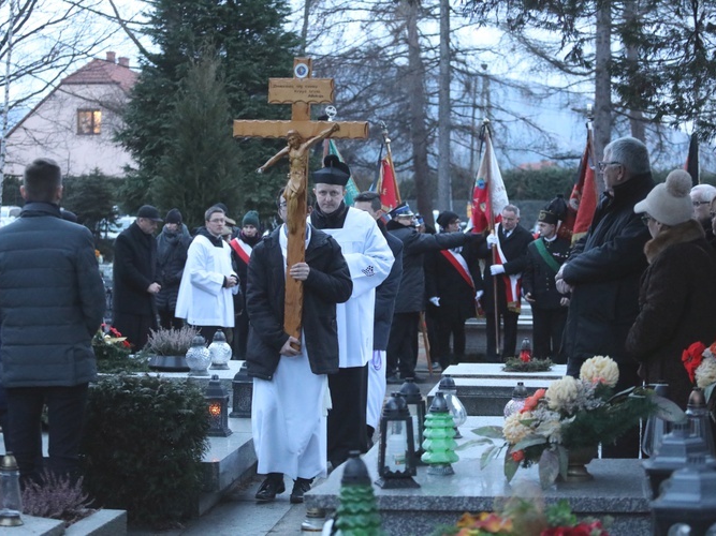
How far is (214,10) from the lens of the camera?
1092 inches

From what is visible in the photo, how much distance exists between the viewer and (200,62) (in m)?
25.6

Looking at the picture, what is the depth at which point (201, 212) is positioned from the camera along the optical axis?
2131 centimetres

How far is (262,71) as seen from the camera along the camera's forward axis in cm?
2775

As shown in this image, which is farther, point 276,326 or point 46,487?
point 276,326

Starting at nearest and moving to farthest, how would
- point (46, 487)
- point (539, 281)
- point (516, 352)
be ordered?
point (46, 487) → point (539, 281) → point (516, 352)

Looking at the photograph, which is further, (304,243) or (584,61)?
(584,61)

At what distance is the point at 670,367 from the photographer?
19.7 ft

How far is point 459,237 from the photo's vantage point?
14.2m

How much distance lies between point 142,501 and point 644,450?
3.34 metres

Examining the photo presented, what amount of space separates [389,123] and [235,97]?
5.87m

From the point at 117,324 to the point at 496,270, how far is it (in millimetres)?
5429

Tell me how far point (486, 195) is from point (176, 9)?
44.1 ft

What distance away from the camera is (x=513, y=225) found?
1632 centimetres

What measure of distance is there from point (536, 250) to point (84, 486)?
338 inches

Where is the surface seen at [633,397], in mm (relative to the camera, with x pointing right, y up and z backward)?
(1128, -529, -4986)

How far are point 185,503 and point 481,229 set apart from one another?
10.0 meters

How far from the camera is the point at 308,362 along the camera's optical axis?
776 centimetres

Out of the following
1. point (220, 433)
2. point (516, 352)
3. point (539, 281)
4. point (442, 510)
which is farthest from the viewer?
point (516, 352)

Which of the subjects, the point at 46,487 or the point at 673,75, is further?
the point at 673,75

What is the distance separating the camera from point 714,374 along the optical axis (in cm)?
524

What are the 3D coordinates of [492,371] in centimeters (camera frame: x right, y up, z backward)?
(122, -95, -1113)

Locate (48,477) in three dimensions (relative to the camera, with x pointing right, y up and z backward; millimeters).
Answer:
(-1628, -1105, -6439)
